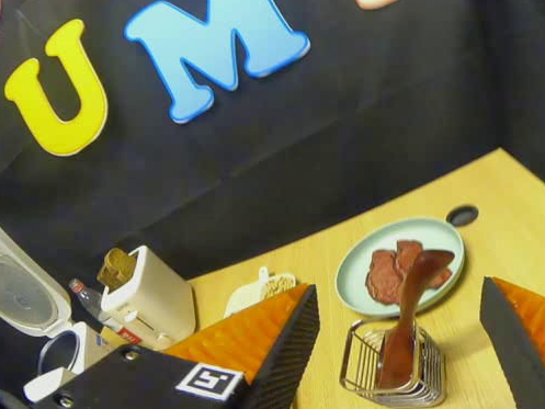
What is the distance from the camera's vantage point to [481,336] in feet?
1.05

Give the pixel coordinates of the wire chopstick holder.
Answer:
(394,367)

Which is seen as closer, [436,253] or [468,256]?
[436,253]

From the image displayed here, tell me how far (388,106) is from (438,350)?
54.1 cm

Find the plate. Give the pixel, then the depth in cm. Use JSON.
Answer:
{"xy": [360, 267], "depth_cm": 54.2}

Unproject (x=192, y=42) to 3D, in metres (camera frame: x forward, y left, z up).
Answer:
(0.682, 0.199, 0.374)

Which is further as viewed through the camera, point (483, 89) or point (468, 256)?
point (483, 89)

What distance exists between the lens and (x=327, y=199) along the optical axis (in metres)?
0.79

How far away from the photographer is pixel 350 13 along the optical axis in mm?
599

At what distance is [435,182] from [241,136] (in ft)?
1.39

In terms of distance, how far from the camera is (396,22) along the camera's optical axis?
0.58 m

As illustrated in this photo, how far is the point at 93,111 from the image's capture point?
0.74 metres

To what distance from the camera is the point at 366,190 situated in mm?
767

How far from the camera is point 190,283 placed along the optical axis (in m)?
0.85

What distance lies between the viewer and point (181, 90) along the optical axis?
737 mm

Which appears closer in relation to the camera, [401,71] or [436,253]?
[436,253]

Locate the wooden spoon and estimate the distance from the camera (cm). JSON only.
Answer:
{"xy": [408, 310], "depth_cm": 27.2}

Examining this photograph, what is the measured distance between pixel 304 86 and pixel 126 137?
44.5 cm

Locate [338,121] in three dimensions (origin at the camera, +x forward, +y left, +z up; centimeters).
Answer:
(70.7, -13.4, 19.6)

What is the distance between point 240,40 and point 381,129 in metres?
0.37
